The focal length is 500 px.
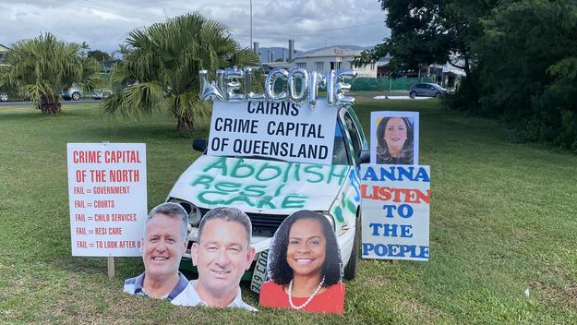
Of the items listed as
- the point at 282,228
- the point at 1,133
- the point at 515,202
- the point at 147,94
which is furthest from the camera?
the point at 1,133

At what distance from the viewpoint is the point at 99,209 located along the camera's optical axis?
426cm

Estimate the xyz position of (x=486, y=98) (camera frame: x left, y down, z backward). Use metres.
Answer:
(-7.41, -2.39, -18.85)

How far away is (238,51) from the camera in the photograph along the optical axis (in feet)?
44.0

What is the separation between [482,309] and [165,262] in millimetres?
2470

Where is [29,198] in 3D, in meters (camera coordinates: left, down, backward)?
(3.66, 0.51, -7.09)

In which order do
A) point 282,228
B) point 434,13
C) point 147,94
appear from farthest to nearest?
point 434,13 → point 147,94 → point 282,228

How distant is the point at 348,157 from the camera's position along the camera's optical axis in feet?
16.7

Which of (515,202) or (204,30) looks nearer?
(515,202)

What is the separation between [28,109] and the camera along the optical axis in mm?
25760

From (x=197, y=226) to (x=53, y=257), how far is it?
67.8 inches

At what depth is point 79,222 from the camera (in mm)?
4274

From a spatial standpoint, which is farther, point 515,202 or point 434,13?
point 434,13

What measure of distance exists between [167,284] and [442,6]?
77.6 feet

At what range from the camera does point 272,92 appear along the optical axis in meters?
5.14

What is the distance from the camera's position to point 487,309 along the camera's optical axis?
12.8ft

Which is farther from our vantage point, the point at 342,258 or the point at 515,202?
the point at 515,202

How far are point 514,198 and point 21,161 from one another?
9257mm

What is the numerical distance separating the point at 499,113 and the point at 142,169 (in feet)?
64.3

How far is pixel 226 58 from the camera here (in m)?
13.3

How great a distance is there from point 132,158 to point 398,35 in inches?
928

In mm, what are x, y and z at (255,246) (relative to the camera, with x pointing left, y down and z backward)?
(250, 628, -3787)

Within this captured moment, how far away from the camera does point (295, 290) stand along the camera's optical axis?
12.4ft
